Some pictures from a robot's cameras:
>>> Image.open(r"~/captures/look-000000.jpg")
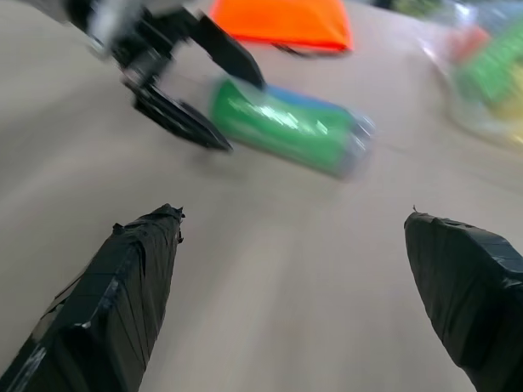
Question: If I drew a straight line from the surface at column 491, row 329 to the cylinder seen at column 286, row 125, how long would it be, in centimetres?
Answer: 22.9 centimetres

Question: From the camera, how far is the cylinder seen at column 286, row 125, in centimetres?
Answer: 27.6 centimetres

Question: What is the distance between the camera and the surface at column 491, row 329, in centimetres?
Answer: 6.5 centimetres

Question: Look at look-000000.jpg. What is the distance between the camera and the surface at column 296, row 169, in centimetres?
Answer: 27.9 centimetres

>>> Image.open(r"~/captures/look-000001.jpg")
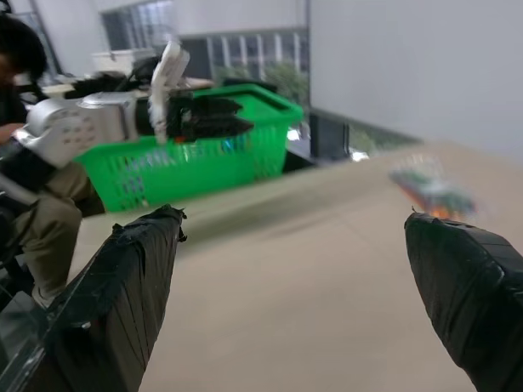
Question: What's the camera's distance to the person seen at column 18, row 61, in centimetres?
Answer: 91.1 centimetres

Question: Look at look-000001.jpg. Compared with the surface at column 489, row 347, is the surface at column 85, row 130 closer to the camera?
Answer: no

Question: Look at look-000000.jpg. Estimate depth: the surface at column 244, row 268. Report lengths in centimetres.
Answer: 21.3 centimetres

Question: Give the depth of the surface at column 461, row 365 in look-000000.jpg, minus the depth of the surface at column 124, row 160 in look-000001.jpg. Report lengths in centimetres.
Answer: -42.3 centimetres

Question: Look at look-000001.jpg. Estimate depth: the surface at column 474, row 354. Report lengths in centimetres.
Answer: 7.0 centimetres

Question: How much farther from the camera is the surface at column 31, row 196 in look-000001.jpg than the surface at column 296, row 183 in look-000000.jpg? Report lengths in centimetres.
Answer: 7.6 centimetres

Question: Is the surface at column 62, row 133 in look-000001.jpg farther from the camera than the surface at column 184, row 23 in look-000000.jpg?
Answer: yes

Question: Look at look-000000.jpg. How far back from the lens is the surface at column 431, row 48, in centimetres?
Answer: 46.7 centimetres

